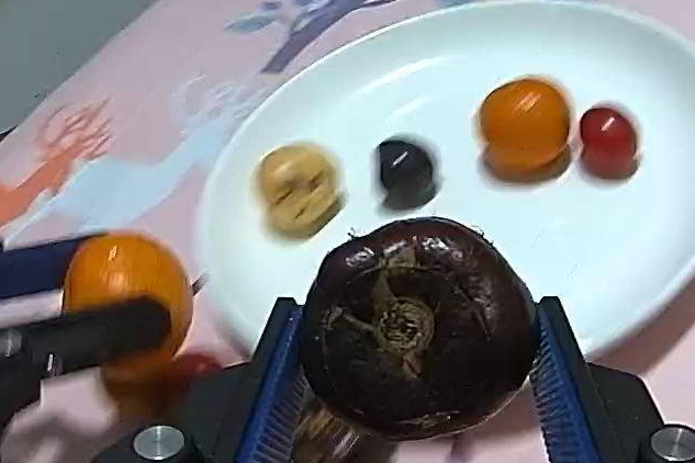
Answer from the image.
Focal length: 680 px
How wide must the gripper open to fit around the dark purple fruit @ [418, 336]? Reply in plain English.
3.9cm, roughly.
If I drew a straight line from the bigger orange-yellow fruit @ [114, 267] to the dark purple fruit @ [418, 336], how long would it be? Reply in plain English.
I get 12.2cm.
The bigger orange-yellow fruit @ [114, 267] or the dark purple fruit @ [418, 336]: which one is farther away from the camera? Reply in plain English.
The bigger orange-yellow fruit lies farther out.
